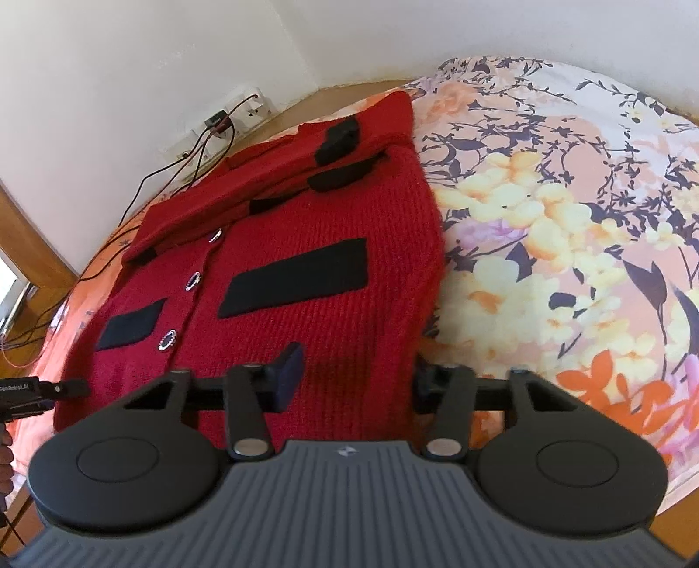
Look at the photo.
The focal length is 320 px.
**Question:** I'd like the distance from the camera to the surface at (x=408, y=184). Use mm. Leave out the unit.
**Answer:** 246

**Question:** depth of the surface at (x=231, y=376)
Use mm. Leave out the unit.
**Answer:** 86

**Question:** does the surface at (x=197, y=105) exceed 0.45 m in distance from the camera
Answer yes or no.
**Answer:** Yes.

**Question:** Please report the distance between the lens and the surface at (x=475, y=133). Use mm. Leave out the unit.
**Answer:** 291

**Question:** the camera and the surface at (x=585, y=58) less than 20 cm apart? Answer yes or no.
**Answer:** No.

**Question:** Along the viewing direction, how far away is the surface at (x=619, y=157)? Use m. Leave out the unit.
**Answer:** 0.195

